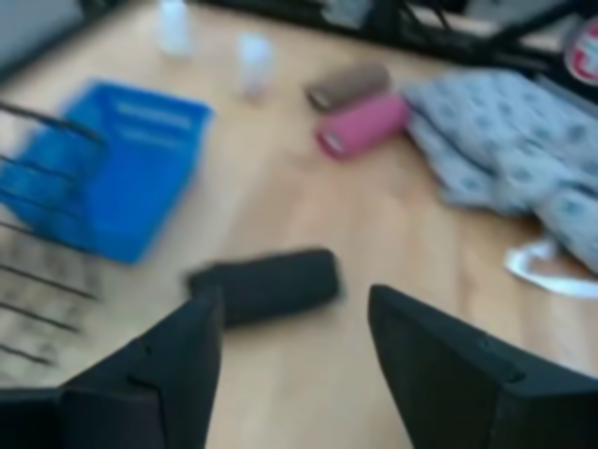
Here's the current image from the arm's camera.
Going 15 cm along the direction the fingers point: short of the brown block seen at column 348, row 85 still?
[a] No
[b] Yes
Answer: b
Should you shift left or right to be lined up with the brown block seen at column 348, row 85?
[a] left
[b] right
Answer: b
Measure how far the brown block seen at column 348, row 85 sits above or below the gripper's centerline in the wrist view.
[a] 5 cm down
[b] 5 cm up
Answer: b
